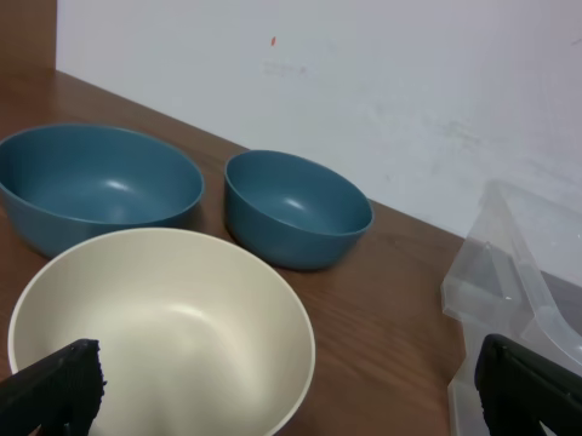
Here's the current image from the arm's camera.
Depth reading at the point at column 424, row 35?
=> 0.500 meters
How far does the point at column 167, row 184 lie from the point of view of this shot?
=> 0.400 meters
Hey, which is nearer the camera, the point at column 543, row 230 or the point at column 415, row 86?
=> The point at column 543, row 230
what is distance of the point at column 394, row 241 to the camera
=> 0.528 meters
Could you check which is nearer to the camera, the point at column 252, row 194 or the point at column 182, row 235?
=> The point at column 182, row 235
